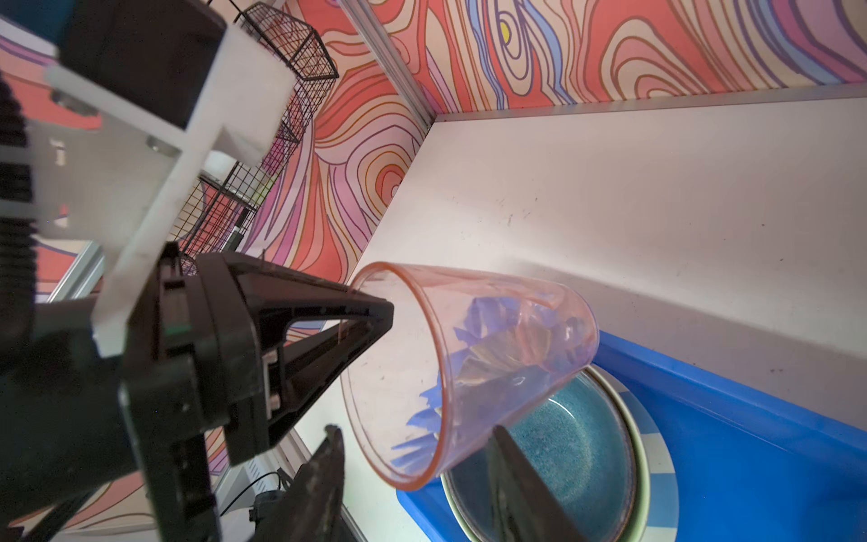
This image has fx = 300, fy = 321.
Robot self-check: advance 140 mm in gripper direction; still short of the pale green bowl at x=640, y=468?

No

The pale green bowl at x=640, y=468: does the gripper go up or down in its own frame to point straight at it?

Go down.

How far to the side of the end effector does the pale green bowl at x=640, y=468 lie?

Approximately 14.6 cm to the right.

